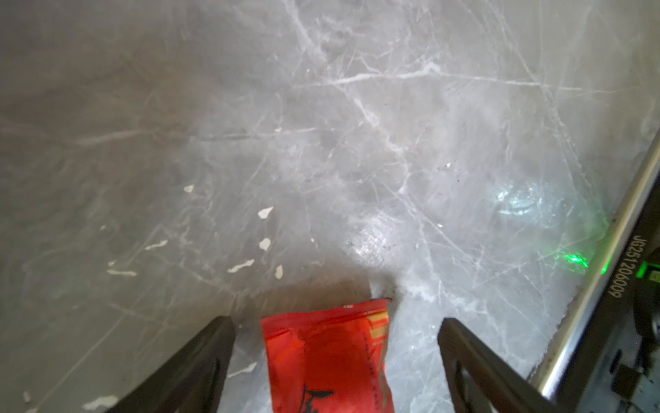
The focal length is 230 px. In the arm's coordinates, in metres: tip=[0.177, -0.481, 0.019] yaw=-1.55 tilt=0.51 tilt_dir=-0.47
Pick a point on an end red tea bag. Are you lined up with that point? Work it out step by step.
End red tea bag: at (326, 349)
Spot straight below the gripper: (331, 330)
Error right in the picture ≈ -0.003 m
Error up in the picture ≈ -0.006 m
Picture right, in the arm's axes = (cos(yaw), sin(yaw)) = (cos(-1.55), sin(-1.55)) = (0.021, -1.000)
Picture up, in the arm's axes = (-sin(yaw), cos(yaw)) = (1.000, 0.021)
Move = error right × picture right + error up × picture up = -0.003 × (0.021, -1.000) + (-0.006) × (1.000, 0.021) = (-0.006, 0.003) m
New position = tip + move = (0.177, -0.481) + (-0.006, 0.003) = (0.171, -0.478) m
Distance to move = √((-0.006)² + 0.003²) = 0.007 m
Lined up (within 0.02 m)? 0.007 < 0.02, so yes
